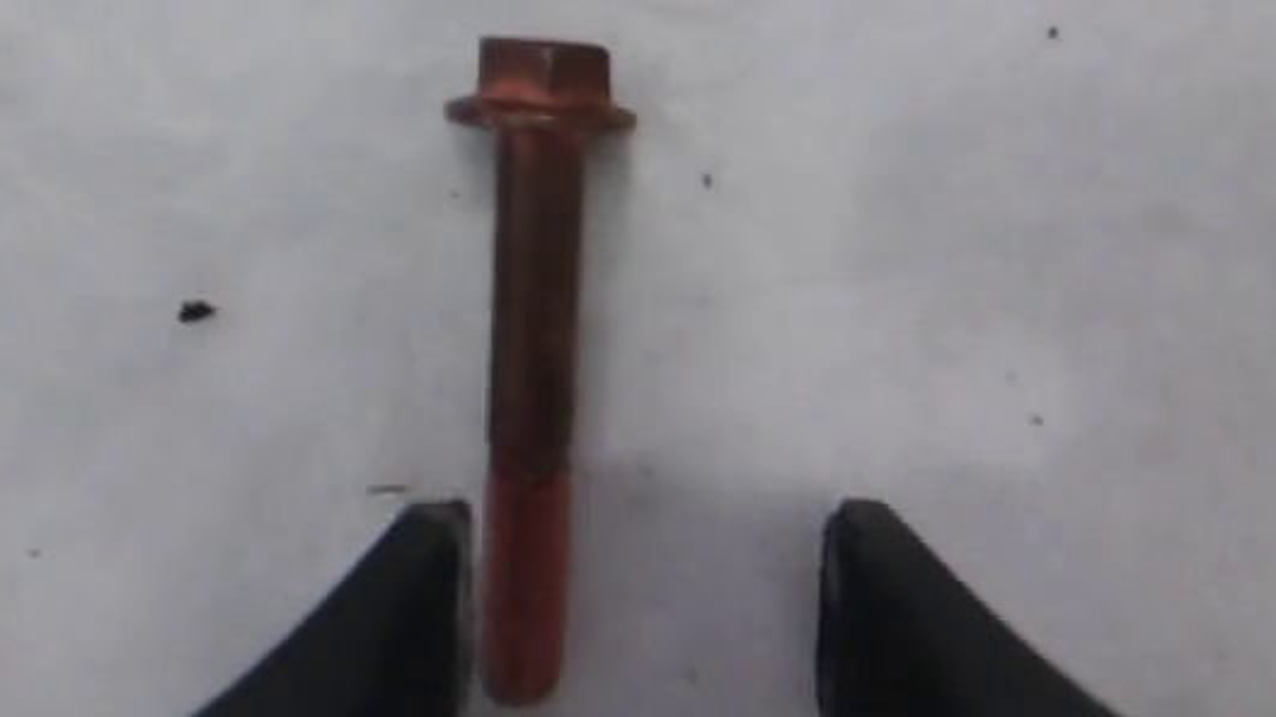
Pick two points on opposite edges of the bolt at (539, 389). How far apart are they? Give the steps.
Real span ≈ 7.3 cm
Endpoints: (539, 39), (539, 698)
Apparent span = 698 - 39 = 659 px
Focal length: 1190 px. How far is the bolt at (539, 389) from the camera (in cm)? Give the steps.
Depth = focal length · real span / apparent span = 1190 · 7.3 / 659 = 13.2 cm
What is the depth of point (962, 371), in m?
0.133
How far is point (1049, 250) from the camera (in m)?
0.131
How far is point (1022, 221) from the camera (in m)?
0.131
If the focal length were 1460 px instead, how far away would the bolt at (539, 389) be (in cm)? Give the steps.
Depth = focal length · real span / apparent span = 1460 · 7.3 / 659 = 16.2 cm
